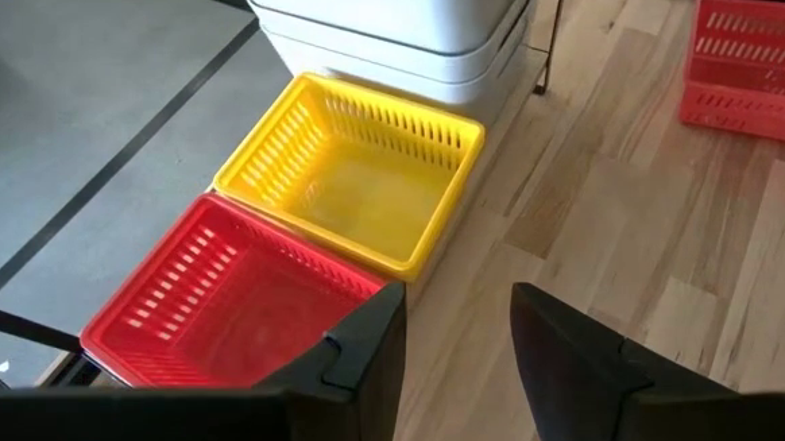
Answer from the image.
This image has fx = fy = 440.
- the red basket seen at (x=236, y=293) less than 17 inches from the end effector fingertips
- Yes.
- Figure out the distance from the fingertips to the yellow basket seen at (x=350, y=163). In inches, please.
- About 12.3 inches.
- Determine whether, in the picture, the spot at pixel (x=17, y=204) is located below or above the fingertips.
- Above.
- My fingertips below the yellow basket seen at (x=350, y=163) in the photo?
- Yes.
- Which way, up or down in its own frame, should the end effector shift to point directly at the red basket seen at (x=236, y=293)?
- Down.
